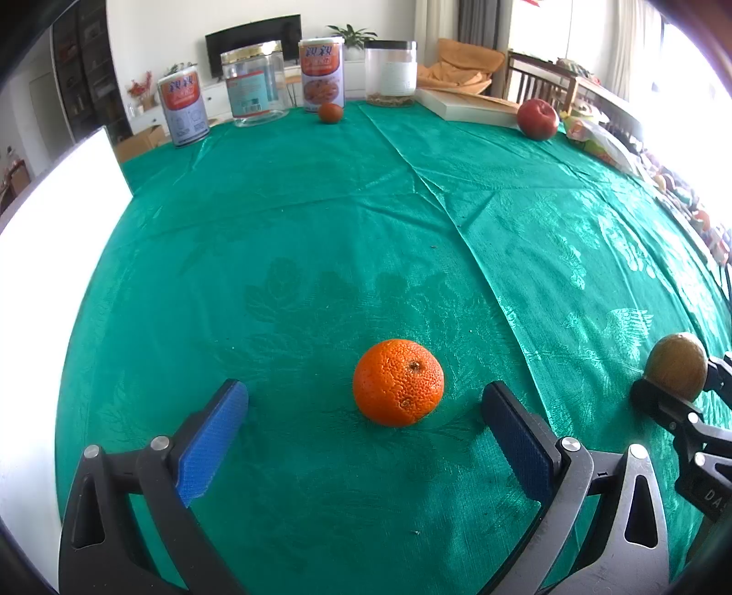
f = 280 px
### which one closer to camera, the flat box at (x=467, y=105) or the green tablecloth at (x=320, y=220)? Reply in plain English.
The green tablecloth is nearer the lens.

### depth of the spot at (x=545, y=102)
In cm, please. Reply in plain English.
Looks like 27.5 centimeters.

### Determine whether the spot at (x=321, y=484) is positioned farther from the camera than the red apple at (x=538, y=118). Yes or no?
No.

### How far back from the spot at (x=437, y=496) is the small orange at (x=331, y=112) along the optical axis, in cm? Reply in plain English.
The gap is 20.4 centimeters.

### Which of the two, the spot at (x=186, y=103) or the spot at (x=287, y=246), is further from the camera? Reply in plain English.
Farther: the spot at (x=186, y=103)

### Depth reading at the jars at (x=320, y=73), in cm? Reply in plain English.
The depth is 28.8 centimeters.

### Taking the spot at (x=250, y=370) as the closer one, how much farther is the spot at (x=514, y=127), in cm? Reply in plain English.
The gap is 22.2 centimeters.

